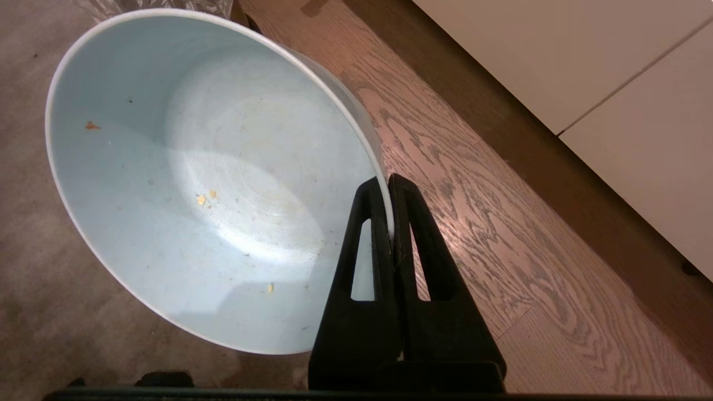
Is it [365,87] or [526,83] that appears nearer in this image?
[526,83]

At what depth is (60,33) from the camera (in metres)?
0.82

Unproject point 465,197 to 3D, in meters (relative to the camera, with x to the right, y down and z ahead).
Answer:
(0.217, -0.009, 0.725)

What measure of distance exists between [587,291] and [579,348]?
0.356ft

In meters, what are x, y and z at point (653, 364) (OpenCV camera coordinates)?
(0.540, 0.297, 0.651)

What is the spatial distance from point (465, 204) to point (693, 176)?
34.1cm

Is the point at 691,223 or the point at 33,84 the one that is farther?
the point at 33,84

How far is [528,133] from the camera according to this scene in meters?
0.75

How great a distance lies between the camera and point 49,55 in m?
0.81

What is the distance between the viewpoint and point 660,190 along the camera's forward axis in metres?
0.53

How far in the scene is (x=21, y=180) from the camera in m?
0.74

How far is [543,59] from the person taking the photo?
53.7cm

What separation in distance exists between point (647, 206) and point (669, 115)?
190 millimetres

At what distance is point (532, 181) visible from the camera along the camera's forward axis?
72.8 cm

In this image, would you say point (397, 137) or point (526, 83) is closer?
point (526, 83)

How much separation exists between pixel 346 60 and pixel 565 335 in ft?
2.33

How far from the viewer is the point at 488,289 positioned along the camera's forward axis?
2.248ft
